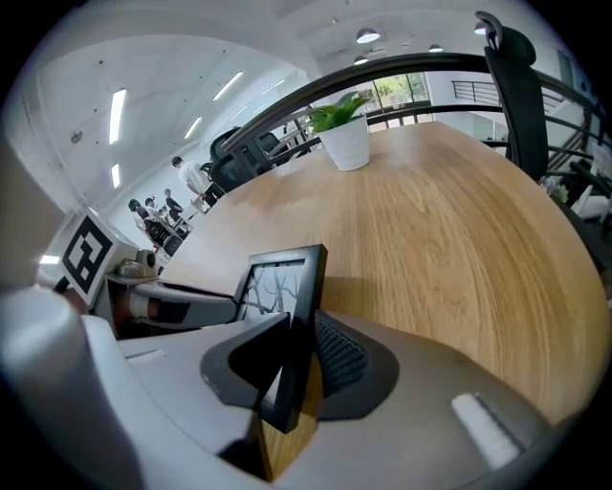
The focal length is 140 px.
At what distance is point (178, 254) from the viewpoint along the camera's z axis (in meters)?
0.577

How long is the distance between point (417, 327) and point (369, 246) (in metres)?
0.095

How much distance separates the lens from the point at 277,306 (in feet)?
0.395

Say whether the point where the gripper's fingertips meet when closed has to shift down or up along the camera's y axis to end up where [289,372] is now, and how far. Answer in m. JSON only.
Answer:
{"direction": "down", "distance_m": 0.046}

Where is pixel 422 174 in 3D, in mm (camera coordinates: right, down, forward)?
(195, -112, 186)

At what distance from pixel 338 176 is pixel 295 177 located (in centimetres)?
16.6

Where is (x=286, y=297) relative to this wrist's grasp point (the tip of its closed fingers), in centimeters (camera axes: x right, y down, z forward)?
(-0.9, -0.5, 1.5)

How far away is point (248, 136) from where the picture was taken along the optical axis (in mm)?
641

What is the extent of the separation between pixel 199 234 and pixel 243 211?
0.304 m

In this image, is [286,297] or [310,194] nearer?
[286,297]

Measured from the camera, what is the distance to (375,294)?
0.120 metres

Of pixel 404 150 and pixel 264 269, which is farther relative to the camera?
pixel 404 150

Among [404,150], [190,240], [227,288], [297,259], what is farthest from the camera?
[190,240]

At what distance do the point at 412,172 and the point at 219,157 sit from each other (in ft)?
3.576

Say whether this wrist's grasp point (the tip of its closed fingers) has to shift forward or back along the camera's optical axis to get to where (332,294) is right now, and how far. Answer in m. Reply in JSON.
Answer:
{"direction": "forward", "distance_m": 0.034}

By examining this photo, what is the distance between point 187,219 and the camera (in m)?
1.356

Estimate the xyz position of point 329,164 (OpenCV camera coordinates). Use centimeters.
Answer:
(7.1, -22.3, 37.7)

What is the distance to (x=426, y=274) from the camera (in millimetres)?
107

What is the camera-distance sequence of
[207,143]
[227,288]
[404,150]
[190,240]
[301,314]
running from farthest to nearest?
[207,143], [190,240], [404,150], [227,288], [301,314]

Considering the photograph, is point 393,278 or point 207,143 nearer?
point 393,278

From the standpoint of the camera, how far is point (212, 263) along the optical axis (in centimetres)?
31.2

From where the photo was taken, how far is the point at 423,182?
0.574 ft

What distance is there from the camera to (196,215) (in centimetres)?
134.7

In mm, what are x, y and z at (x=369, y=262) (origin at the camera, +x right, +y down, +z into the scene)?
(69, 21, 144)

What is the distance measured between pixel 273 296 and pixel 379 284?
0.100 meters

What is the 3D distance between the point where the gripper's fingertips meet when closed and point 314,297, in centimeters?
1.8

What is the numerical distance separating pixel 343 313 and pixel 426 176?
0.241m
